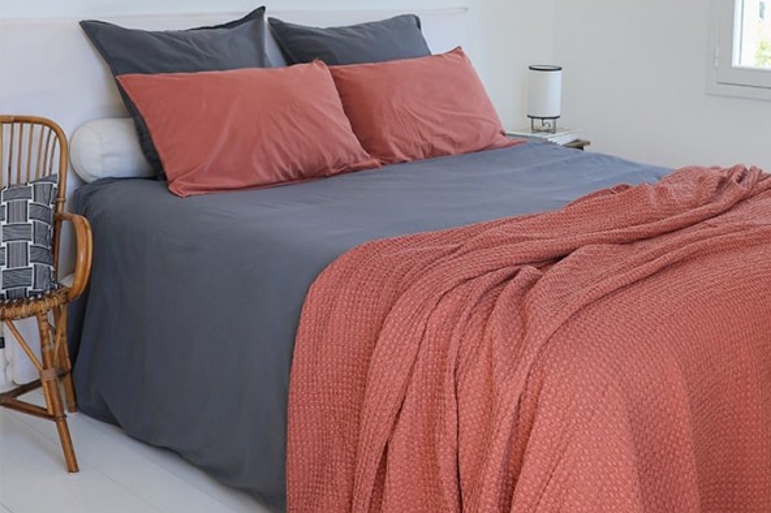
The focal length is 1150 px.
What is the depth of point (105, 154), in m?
3.373
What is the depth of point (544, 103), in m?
4.809
